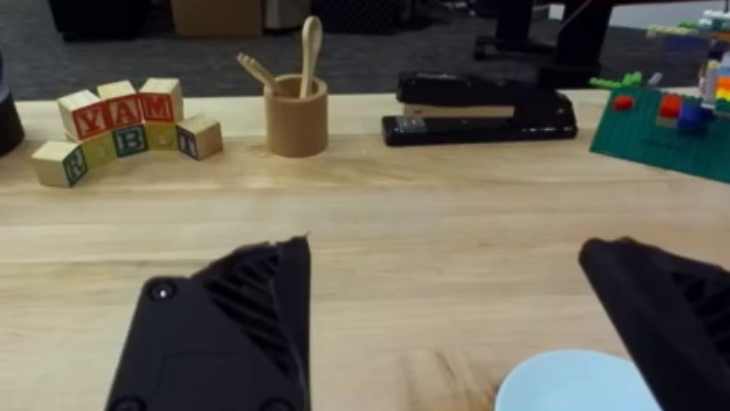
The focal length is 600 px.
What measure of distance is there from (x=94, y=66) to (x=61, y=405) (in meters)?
2.837

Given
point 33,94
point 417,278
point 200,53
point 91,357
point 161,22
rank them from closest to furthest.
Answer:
point 91,357 → point 417,278 → point 33,94 → point 200,53 → point 161,22

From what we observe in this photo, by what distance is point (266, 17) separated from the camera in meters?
3.157

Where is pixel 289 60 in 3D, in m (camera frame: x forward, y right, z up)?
(2.905, -0.368, 0.707)

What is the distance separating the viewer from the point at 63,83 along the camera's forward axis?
2674 millimetres

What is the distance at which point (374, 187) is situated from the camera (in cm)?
52.1

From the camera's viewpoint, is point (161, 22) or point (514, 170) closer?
point (514, 170)

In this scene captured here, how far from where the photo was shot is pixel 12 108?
1.808ft

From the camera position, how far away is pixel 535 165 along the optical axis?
0.555 m

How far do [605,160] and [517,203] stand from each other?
0.116 metres

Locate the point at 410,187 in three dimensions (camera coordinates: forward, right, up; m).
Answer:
(0.522, 0.038, 0.016)

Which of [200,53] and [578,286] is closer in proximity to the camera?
[578,286]

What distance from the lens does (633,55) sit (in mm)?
2986

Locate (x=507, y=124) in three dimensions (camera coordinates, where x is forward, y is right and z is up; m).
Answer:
(0.588, 0.135, 0.077)

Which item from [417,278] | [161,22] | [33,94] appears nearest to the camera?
[417,278]

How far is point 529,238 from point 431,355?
0.144 m

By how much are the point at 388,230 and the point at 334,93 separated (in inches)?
88.17

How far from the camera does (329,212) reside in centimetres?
49.0

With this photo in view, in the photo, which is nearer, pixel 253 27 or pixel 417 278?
pixel 417 278

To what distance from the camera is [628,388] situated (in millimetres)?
357

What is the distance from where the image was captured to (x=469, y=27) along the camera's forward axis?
3.299 meters

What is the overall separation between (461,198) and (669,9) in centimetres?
314.0

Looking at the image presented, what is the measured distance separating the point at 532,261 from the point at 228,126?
0.324 meters
